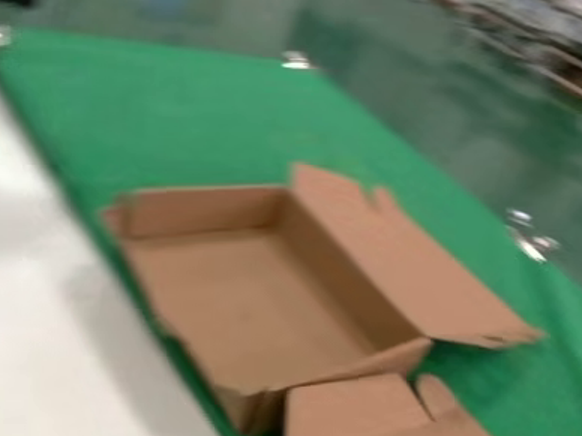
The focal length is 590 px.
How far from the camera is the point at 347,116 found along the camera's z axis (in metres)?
1.081

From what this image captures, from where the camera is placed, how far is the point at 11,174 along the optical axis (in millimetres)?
656

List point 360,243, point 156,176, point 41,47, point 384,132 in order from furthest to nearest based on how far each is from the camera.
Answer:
point 384,132 > point 41,47 > point 156,176 > point 360,243

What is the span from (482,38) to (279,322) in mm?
6021

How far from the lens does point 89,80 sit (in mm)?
862

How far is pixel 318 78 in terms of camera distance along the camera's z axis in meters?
1.214

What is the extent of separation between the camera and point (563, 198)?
3.160 metres

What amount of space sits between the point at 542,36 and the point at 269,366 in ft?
19.488

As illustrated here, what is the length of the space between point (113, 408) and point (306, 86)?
0.821 metres

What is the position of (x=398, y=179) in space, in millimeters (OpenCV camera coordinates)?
(170, -62, 922)

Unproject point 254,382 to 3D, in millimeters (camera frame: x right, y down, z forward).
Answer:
(-30, 135, 482)

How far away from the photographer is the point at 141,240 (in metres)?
0.594

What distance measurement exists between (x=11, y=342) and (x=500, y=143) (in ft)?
11.682

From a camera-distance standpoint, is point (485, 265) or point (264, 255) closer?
point (264, 255)

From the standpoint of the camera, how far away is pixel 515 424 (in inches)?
20.83

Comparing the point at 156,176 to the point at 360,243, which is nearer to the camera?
the point at 360,243

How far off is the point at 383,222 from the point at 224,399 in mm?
395

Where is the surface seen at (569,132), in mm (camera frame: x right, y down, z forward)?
(2148, -667, 4350)

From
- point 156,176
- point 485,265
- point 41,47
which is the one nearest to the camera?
point 156,176

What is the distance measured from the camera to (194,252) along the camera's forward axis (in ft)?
1.992

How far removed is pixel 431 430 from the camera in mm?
479

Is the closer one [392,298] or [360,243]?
[392,298]

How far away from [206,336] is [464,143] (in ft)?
10.267
